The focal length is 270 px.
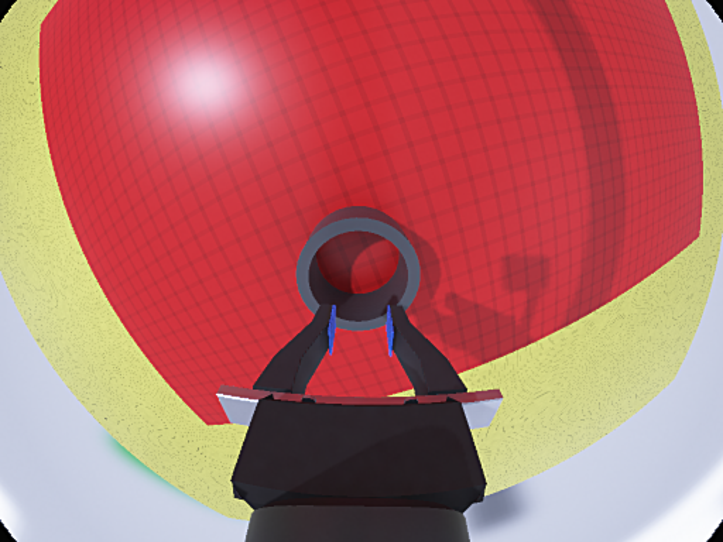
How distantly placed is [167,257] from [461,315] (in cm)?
32.6

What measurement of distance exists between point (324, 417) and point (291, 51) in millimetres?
254

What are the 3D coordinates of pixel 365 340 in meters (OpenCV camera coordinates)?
(0.004, 0.075, 0.288)

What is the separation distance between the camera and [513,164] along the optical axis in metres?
0.215

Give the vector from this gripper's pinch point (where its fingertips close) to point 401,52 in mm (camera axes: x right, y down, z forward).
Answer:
(34, -209, 23)

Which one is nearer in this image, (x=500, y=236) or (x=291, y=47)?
(x=291, y=47)

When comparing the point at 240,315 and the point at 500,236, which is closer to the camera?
the point at 500,236

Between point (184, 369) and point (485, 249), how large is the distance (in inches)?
16.01

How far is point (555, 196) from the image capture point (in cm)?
22.6

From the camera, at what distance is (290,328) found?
0.280m

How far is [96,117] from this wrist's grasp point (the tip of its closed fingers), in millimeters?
368

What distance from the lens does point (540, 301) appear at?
0.275 metres

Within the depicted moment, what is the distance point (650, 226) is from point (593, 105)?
0.214 metres

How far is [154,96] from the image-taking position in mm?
175

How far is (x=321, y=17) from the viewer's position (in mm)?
160

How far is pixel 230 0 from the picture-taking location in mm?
142

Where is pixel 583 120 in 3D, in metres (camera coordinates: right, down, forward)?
(0.237, -0.160, 0.190)

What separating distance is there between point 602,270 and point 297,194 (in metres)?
0.380

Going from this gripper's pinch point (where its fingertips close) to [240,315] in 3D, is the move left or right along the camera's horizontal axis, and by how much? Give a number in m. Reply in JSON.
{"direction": "left", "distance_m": 0.130}

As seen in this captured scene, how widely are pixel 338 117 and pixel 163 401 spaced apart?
8.639 feet

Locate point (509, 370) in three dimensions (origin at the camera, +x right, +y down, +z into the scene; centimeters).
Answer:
(101.9, 68.8, 161.1)

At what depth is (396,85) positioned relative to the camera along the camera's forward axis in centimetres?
18.9

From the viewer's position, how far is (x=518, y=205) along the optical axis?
0.230 meters
